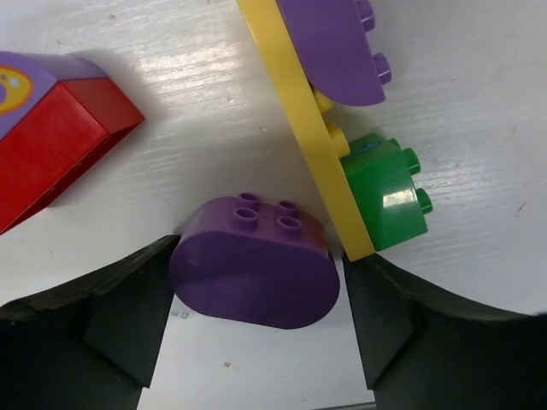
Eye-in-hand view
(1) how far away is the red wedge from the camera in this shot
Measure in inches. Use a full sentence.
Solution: The camera is separated from the red wedge by 4.0 in.
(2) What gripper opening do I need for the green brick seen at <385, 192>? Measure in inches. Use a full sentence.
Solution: The real-world width of the green brick seen at <385, 192> is close to 0.8 in.
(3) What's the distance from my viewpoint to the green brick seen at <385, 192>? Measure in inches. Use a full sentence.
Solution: In camera coordinates, the green brick seen at <385, 192> has a depth of 4.4 in.
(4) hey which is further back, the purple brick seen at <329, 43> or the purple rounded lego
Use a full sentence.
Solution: As for the purple brick seen at <329, 43> and the purple rounded lego, the farther away is the purple rounded lego.
